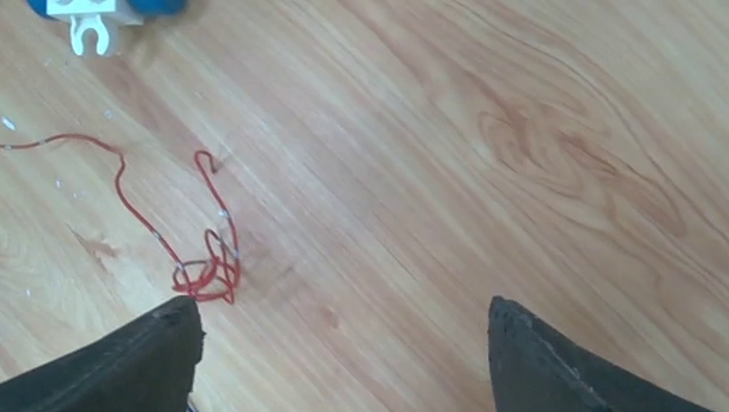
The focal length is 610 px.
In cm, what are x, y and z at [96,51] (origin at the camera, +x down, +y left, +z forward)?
(-6.8, 11.7, 26.7)

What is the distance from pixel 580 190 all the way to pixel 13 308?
10.11 inches

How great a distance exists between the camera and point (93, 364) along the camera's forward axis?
0.320ft

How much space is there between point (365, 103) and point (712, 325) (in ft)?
0.491

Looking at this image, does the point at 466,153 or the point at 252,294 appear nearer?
the point at 466,153

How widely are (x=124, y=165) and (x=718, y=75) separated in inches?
9.23

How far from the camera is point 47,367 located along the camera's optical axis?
0.097 m

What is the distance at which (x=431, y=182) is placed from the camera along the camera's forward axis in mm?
232

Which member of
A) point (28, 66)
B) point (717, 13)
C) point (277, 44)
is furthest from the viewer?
point (28, 66)

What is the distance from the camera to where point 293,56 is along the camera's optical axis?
24.6 centimetres

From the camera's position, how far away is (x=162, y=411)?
12.0cm

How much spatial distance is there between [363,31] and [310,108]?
3.6cm

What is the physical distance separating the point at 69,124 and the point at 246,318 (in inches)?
4.71

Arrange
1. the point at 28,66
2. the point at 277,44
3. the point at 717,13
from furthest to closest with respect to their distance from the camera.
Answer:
the point at 28,66 → the point at 277,44 → the point at 717,13

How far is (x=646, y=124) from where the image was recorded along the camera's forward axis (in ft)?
0.702

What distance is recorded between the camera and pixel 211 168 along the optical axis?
0.253 m

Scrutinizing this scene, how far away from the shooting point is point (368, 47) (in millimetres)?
238

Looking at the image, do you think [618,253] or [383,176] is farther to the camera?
[383,176]

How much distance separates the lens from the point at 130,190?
26.4 cm

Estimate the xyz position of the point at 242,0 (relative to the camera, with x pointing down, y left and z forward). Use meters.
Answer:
(-0.084, 0.050, 0.251)

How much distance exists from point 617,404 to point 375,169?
6.54 inches

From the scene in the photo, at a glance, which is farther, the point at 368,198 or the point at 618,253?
the point at 368,198

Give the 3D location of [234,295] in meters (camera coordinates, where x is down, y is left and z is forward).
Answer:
(0.038, 0.055, 0.252)
